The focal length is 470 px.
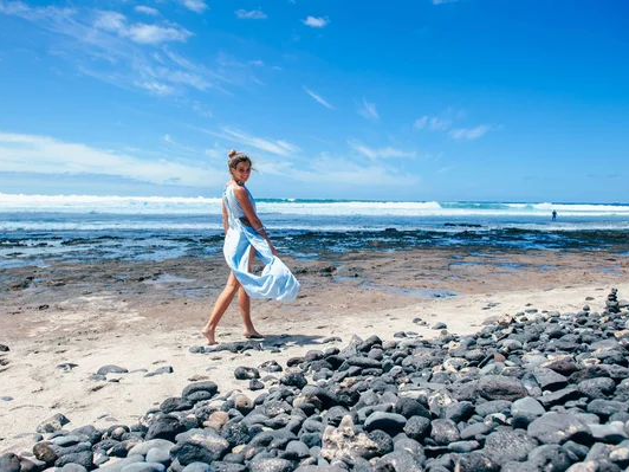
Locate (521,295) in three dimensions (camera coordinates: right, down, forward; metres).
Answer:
(3.44, 0.98, 7.81)

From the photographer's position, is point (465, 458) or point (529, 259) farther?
point (529, 259)

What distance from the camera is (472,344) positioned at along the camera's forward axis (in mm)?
4437

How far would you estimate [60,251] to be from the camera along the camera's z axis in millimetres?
13993

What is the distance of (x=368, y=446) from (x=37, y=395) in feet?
8.72

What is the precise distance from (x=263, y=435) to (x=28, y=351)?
3.47 m

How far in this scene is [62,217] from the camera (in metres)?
32.2

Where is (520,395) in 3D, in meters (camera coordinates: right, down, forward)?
(1.20, 0.93, 2.75)

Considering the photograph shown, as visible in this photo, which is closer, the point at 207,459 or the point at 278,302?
the point at 207,459

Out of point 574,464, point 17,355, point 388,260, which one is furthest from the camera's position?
point 388,260

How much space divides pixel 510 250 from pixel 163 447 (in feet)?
49.6

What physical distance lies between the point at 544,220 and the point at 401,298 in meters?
36.1

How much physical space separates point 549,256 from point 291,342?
11509 mm

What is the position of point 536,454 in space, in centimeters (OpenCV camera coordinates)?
(96, 95, 204)

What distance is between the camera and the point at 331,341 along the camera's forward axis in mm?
5105

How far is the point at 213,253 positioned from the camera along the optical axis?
46.0ft

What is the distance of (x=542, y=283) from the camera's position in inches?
367

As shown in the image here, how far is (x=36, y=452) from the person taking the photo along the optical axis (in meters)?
2.49

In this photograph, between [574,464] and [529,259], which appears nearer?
[574,464]

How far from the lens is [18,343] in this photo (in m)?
5.21

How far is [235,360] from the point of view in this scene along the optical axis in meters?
4.46

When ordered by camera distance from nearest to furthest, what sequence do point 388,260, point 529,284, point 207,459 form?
point 207,459
point 529,284
point 388,260

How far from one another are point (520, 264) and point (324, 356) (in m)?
9.49
